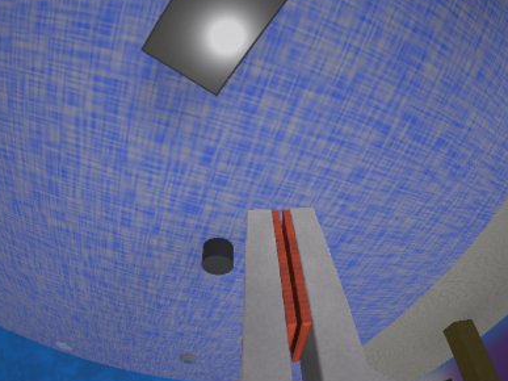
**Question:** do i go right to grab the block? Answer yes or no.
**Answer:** No.

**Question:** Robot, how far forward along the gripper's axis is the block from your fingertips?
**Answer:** 0.028 m.

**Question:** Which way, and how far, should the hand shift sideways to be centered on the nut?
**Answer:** 0.063 m left.

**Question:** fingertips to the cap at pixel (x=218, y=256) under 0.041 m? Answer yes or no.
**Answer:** No.

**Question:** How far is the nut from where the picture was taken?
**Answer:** 0.258 m.

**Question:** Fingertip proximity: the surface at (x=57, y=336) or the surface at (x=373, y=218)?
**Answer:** The surface at (x=373, y=218).

